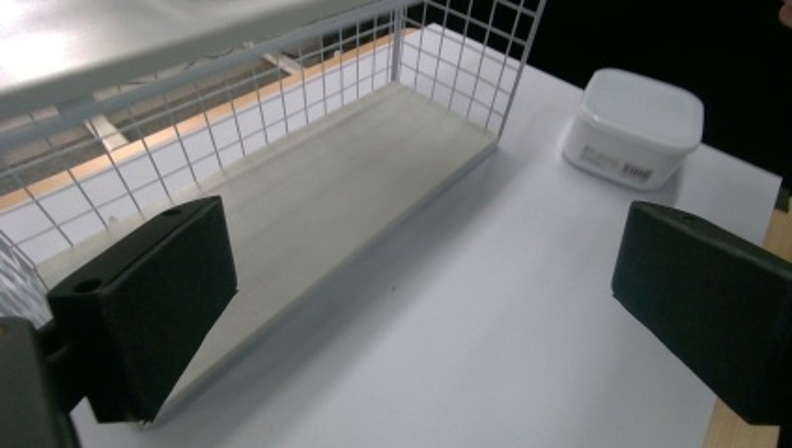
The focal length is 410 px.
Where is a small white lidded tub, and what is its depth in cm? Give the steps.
Pixel: (634, 127)
Opposite edges: (579, 109), (692, 152)
Size in the image = sqrt((692 - 579)**2 + (152 - 109)**2) = 121 px
Physical size ~ 10.8 cm
Distance = focal length * physical size / size in the image = 410 * 10.8 / 121 = 36.6 cm
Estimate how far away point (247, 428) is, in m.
0.243
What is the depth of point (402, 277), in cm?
32.4
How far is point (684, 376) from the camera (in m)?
0.289
